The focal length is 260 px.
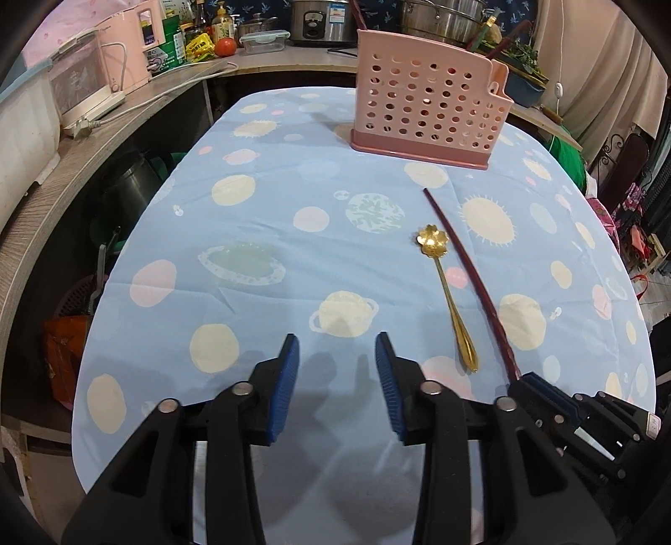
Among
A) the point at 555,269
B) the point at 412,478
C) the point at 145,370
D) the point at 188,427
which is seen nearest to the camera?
the point at 188,427

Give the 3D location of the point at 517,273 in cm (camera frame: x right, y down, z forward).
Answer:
(16.1, 0.2, 19.0)

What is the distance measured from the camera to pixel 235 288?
17.2 cm

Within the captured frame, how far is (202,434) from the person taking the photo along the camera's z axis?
6.2cm

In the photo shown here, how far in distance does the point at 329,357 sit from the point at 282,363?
0.057 meters

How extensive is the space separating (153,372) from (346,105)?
437 mm

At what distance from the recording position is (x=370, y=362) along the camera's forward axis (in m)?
0.149

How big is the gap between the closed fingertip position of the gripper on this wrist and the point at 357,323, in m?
0.035

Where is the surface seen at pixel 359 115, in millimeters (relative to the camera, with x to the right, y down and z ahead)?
(25, -171, 244)

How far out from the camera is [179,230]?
19.9 centimetres

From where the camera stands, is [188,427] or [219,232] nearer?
[188,427]

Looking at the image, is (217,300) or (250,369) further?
(217,300)

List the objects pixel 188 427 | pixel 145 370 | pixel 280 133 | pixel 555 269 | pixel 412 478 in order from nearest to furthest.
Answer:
pixel 188 427 < pixel 412 478 < pixel 145 370 < pixel 555 269 < pixel 280 133

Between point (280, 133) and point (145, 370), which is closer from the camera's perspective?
point (145, 370)

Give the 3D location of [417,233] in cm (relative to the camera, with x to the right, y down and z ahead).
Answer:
(6.8, -3.2, 20.7)

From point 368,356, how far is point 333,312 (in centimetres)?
3.6

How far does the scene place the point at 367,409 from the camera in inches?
5.25

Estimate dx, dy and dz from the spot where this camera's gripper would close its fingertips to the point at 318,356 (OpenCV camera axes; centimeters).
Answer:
(-1.0, 1.6, 1.9)

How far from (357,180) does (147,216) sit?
0.724 feet

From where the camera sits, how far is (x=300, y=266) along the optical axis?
0.606 ft

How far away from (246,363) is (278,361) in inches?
2.25

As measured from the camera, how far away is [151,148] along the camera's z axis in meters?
0.448

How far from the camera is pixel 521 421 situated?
0.052m

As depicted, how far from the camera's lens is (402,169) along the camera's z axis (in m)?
0.257

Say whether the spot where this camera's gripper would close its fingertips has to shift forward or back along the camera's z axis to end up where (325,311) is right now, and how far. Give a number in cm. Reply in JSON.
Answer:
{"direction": "forward", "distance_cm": 3.6}

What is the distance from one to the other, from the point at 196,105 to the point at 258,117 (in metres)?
0.317

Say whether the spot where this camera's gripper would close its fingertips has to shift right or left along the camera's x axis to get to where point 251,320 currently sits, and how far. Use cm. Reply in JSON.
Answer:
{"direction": "left", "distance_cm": 5.5}
